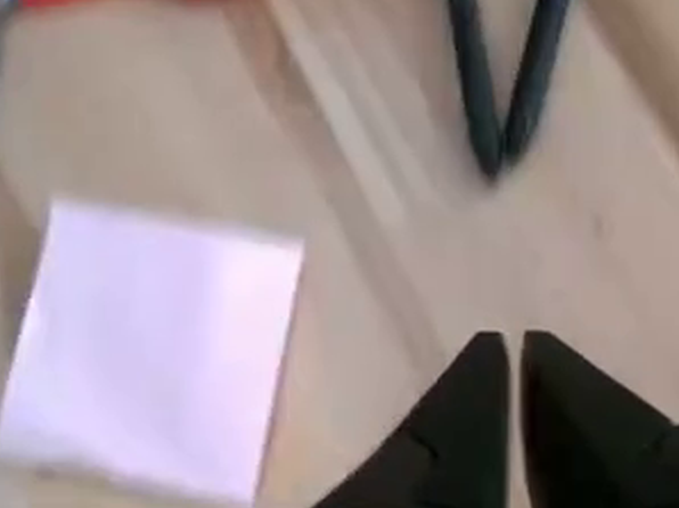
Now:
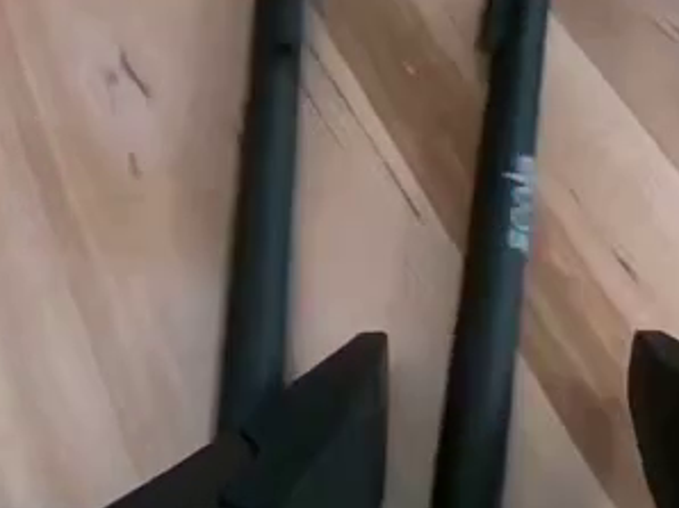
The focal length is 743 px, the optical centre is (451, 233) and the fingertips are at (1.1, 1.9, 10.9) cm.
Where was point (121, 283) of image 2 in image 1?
[399, 11]
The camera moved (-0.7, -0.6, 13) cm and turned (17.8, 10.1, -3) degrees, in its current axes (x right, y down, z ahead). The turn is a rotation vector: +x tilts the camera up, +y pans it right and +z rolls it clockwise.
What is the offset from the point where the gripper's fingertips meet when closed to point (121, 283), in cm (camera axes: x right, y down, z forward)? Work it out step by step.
Match in image 1: (399, 11)
Lens distortion: small
With the camera's turn undone = (399, 11) rotated by (-17.8, -10.1, 3) degrees = (274, 240)
Disparity in x = 274 - 121 = 153 px
Pixels from centre = 274 - 451 = -177 px
Depth = (focal length × move right - pixels from centre × move ahead) / disparity = (743 × (-0.7) - (-177) × 13) / 153 = (-520.1 - (-2301)) / 153 = 1780.9 / 153 = 11.6 cm
Right of the camera = (x - centre x) × depth / focal length = (121 - 451) × 11.6 / 743 = -5.2 cm
Down from the camera = (y - centre y) × depth / focal length = (283 - 233) × 11.6 / 743 = 0.8 cm
From the fingertips = (right, down, depth) - fingertips = (-5.2, 0.8, 11.6) - (1.1, 1.9, 10.9) = (-6.3, -1.1, 0.7) cm
Between the fingers? no
